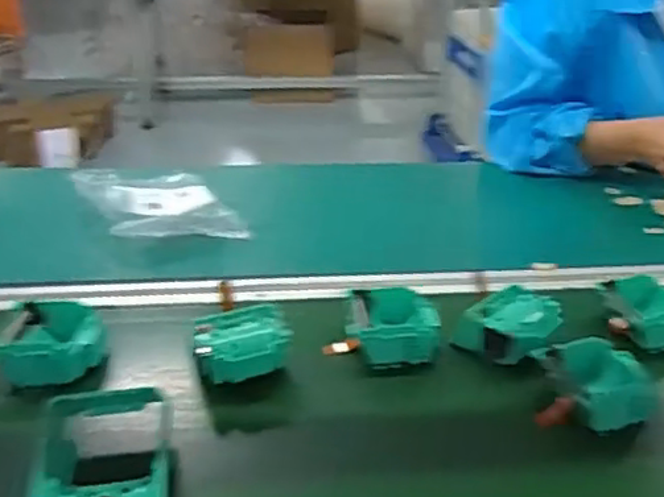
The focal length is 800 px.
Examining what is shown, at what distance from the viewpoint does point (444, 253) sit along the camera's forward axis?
95.1 cm

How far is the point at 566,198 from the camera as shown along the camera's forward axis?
1.022m

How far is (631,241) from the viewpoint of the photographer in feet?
3.006

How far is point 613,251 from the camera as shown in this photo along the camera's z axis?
2.988ft

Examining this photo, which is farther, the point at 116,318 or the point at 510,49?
the point at 510,49

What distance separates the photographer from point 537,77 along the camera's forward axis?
108.1 centimetres

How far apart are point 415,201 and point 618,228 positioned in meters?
0.271

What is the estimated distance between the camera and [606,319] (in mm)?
743

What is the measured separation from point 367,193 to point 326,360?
1.418 ft

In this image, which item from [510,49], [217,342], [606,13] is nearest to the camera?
[217,342]

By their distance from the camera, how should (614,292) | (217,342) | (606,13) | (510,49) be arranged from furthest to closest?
(510,49)
(606,13)
(614,292)
(217,342)

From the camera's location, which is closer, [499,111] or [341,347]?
[341,347]

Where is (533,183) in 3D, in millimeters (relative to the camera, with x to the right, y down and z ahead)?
(273, -87, 1060)

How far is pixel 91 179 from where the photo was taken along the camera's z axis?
1.001 metres

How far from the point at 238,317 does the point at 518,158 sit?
0.529m

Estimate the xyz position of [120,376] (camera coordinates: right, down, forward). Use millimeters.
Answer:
(-188, 115, 740)

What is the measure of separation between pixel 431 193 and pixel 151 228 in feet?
1.347

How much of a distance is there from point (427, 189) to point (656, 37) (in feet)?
1.179

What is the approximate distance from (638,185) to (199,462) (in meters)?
0.688

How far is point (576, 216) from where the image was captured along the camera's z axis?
982mm

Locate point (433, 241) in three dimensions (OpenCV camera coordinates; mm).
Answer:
(125, -8, 975)

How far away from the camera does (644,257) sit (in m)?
0.887
